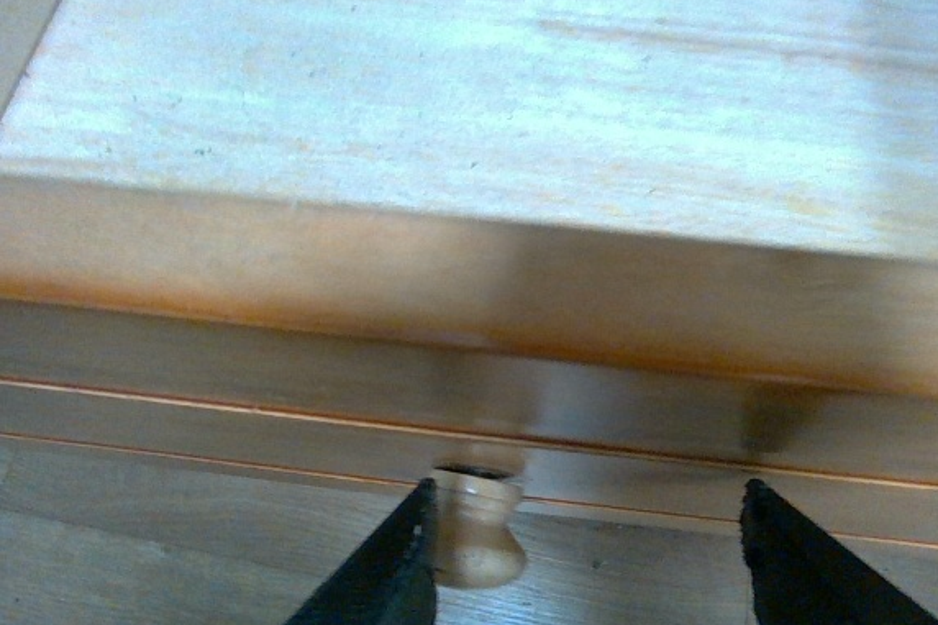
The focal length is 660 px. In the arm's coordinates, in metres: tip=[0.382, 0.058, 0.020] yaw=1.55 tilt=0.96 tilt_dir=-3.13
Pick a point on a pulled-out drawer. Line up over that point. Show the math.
Pulled-out drawer: at (476, 530)
Spot straight below the gripper: (562, 612)
Offset right in the image ~ -0.015 m
Offset up in the image ~ -0.006 m (measured parallel to the ground, though from here the point appears above the landing spot)
Image right, in the arm's axes = (cos(yaw), sin(yaw)) = (cos(1.55), sin(1.55)) = (0.021, 1.000)
Image up, in the arm's axes = (-sin(yaw), cos(yaw)) = (-1.000, 0.021)
Move = offset right * image right + offset up * image up = -0.015 * (0.021, 1.000) + (-0.006) * (-1.000, 0.021) = (0.006, -0.015) m
Target = tip + move = (0.382, 0.058) + (0.006, -0.015) = (0.388, 0.043) m
Length of the move = sqrt(0.006**2 + (-0.015)**2) = 0.016 m
Lined up to begin with (within 0.02 m)? 0.016 < 0.02, so yes
